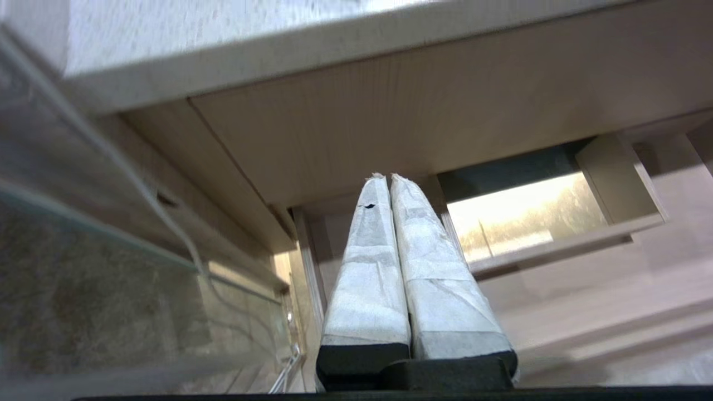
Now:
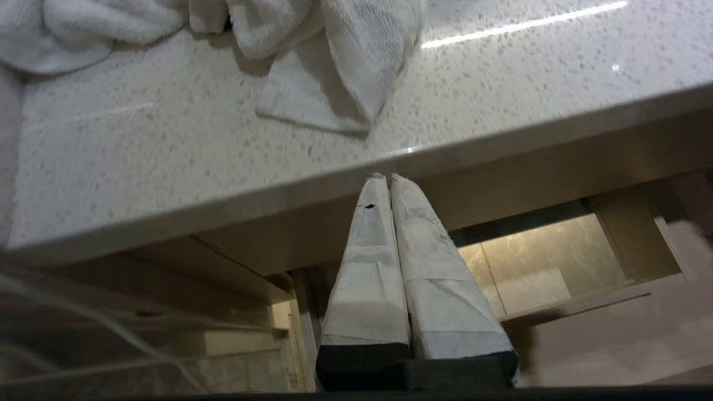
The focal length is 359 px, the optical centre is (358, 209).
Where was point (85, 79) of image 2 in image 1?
hidden
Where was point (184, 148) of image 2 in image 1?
hidden
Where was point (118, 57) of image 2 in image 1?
hidden
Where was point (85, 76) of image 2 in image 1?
hidden
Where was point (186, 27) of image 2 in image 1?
out of view
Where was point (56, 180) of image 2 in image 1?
hidden
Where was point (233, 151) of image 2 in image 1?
hidden
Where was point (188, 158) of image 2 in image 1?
hidden
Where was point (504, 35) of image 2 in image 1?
out of view
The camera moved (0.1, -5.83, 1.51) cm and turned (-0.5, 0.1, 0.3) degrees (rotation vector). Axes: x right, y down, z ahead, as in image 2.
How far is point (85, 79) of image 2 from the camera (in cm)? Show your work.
In image 1: hidden, so can't triangulate
Estimated depth ~ 40.7 cm
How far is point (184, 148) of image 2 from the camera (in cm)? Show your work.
In image 1: hidden, so can't triangulate
Estimated depth ~ 36.9 cm
